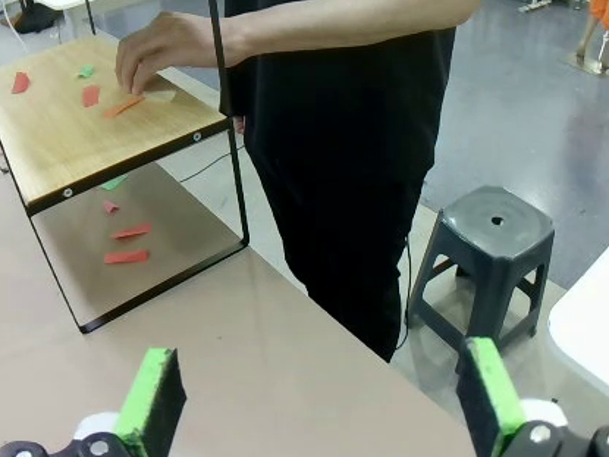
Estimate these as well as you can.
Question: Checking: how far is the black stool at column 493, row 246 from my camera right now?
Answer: 47.2 inches

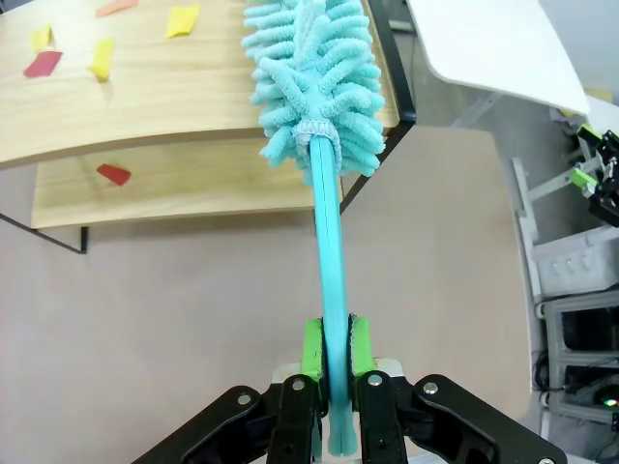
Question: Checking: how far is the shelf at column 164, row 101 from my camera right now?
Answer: 8.2 inches

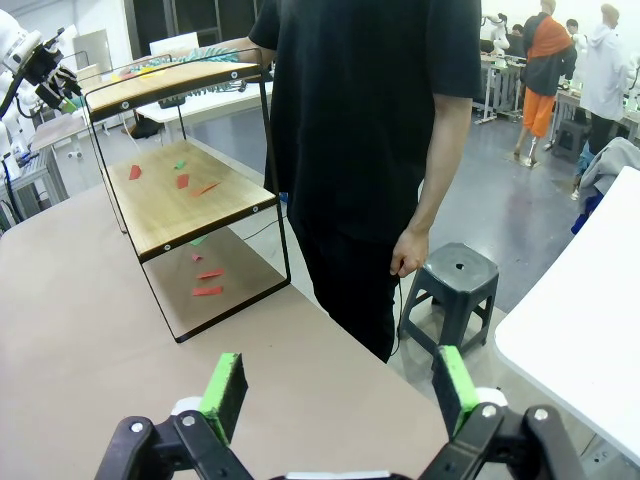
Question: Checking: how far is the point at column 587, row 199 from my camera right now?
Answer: 67.0 inches

